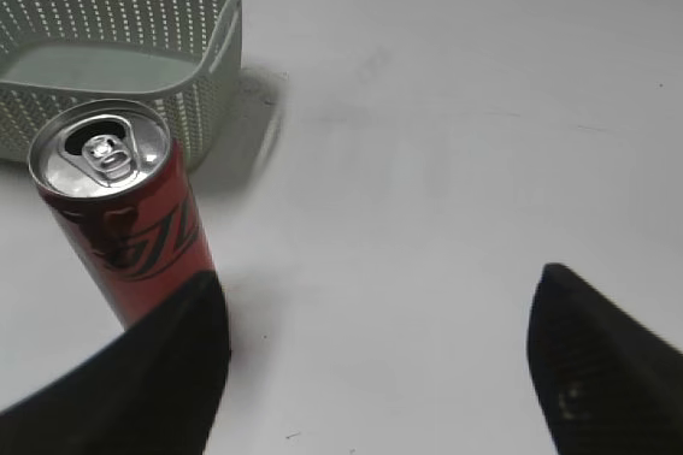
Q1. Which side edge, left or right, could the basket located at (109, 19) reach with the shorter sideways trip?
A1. left

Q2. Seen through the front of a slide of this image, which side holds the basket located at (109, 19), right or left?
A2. left

